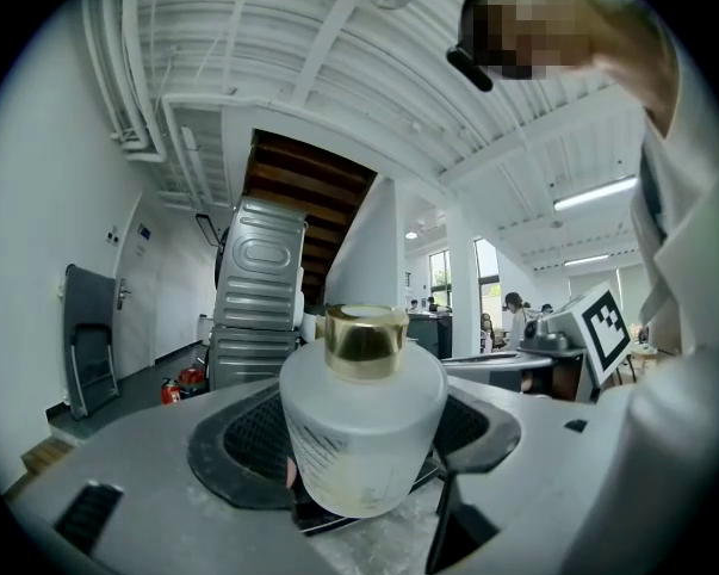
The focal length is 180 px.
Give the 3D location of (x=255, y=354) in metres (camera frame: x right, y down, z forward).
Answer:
(-0.596, 0.387, 0.907)

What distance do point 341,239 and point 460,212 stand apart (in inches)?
58.02

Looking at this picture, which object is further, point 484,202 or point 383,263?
point 484,202

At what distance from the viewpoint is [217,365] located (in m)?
0.79

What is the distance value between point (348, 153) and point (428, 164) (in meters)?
0.88

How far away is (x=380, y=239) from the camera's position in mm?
1730

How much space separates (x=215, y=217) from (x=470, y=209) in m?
3.76

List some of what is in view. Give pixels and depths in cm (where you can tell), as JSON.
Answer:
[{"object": "frosted glass bottle", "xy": [358, 431]}, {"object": "gold cap", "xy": [364, 338], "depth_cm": 6.4}]

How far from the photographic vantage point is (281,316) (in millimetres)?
1021

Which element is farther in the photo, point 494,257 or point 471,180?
point 494,257

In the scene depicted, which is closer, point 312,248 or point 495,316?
point 312,248

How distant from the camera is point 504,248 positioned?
291.7 centimetres

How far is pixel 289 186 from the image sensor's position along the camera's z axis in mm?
1604

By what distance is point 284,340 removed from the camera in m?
1.01

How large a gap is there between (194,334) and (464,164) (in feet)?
19.19

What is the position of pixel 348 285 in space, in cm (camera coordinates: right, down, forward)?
(-12.9, -2.2, 216.4)

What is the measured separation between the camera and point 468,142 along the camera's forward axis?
4.255ft

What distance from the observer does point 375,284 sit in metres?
1.72
